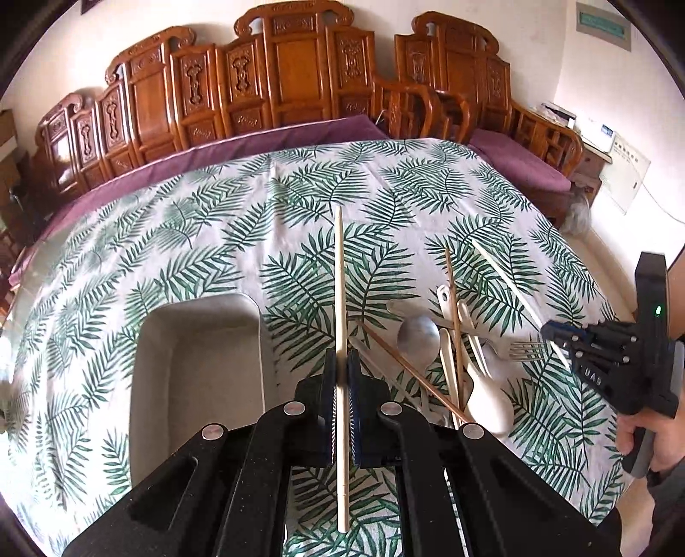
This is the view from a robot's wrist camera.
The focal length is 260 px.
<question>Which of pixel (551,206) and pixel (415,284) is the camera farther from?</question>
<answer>Pixel (551,206)</answer>
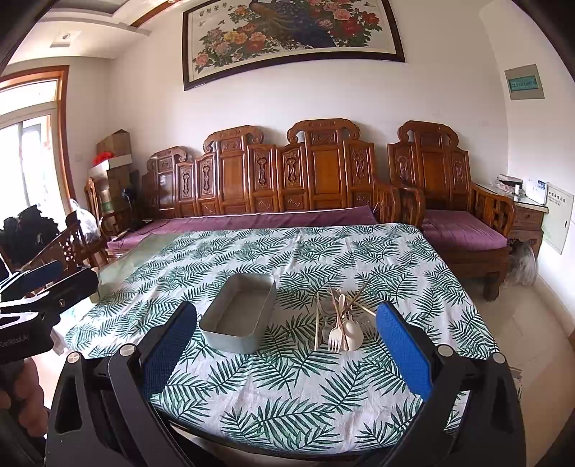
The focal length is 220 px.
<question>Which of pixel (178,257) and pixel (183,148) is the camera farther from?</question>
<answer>Pixel (183,148)</answer>
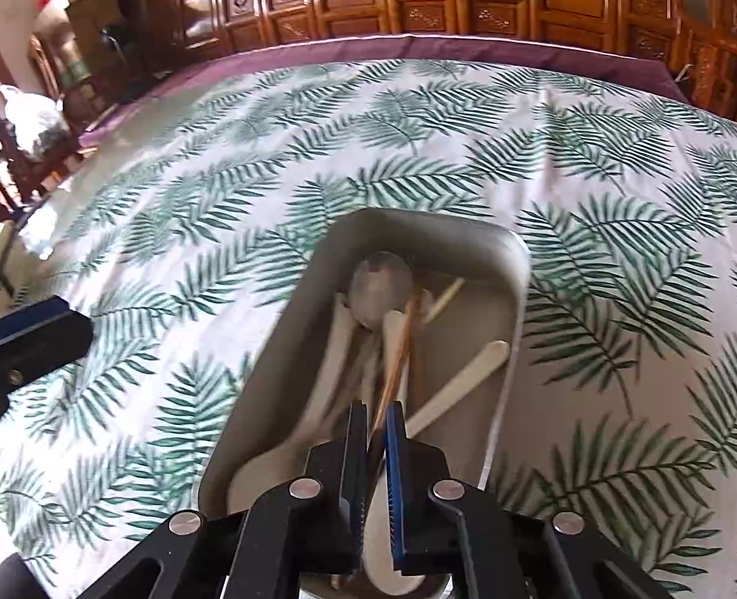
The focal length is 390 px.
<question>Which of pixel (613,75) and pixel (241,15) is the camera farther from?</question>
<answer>Pixel (241,15)</answer>
